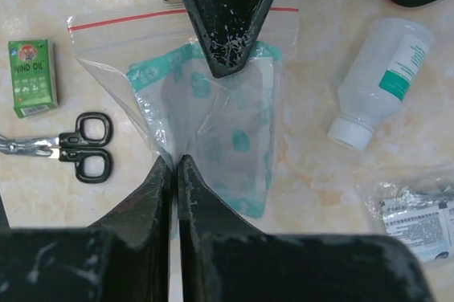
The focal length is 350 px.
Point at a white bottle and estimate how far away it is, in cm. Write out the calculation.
Position in the image: (399, 41)
Edges: (344, 145), (409, 21)
Size in the image = √((409 - 344)² + (145 - 21)²) = 140 px
True size ≈ 10.1 cm
Distance = focal length · true size / size in the image = 350 · 10.1 / 140 = 25.2 cm
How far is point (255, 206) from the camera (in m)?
0.166
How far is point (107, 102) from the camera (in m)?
0.309
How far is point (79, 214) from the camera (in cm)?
30.7
